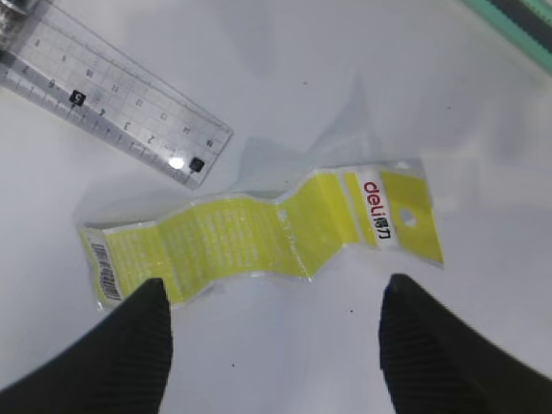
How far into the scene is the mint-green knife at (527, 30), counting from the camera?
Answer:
16.3 cm
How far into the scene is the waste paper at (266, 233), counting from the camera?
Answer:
18.4 cm
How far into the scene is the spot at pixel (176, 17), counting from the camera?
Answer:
17.2 cm
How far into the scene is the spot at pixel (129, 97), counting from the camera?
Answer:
17.9 cm
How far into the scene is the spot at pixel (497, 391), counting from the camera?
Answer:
7.1 cm
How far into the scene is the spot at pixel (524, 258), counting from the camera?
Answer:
19.3 cm
